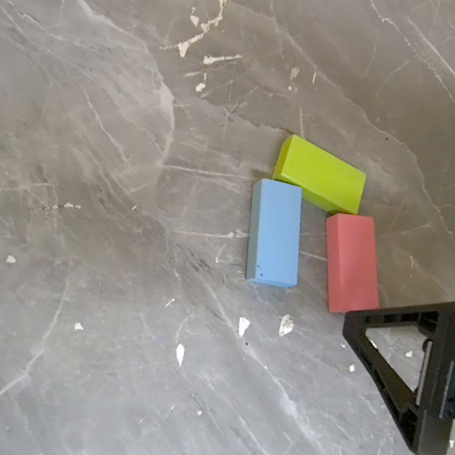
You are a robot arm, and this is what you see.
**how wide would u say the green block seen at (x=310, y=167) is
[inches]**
Just about 1.3 in.

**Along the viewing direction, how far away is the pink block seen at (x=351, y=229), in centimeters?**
27.5 cm or so.

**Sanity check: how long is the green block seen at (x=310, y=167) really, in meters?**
0.063 m end to end.

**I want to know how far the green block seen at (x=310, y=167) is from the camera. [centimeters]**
Roughly 27.4 cm.

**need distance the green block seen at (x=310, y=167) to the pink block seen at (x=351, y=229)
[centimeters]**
My estimate is 4.7 cm.

